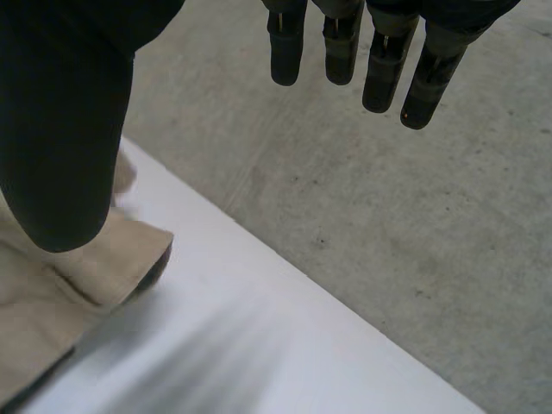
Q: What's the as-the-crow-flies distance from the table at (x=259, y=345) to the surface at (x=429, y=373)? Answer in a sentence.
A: The direct distance between the table at (x=259, y=345) and the surface at (x=429, y=373) works out to 38.1 cm.
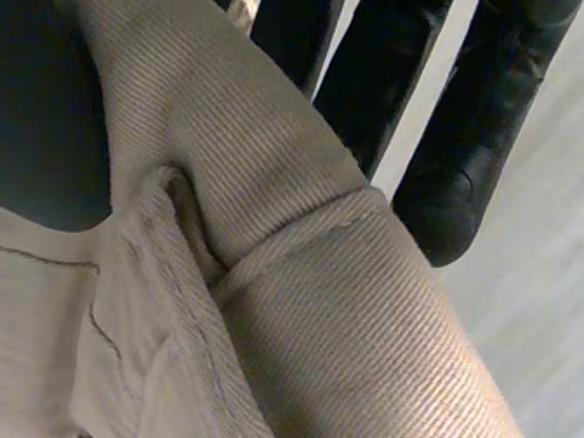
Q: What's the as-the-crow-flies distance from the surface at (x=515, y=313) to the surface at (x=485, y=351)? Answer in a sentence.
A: The direct distance between the surface at (x=515, y=313) and the surface at (x=485, y=351) works out to 4.0 cm.
